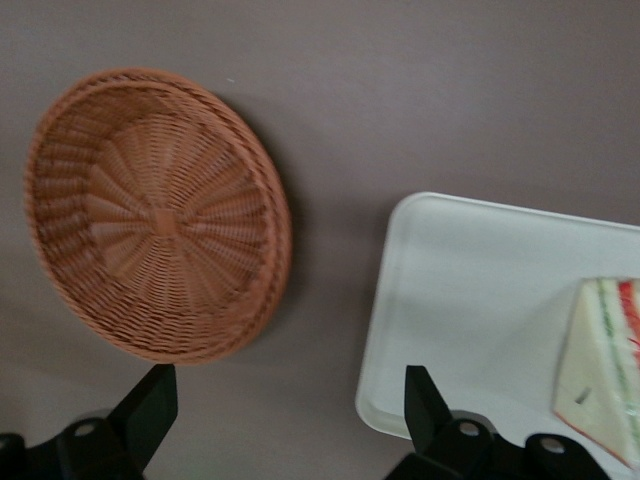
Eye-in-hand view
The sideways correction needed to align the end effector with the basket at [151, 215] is 0.174 m left.
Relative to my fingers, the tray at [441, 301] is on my right.
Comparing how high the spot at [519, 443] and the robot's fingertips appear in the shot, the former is lower.
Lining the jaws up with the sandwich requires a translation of 0.274 m right and 0.096 m down.
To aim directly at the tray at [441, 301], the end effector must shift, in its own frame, down.
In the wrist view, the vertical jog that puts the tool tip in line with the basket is 0.041 m up.
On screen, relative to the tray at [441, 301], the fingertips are lower.
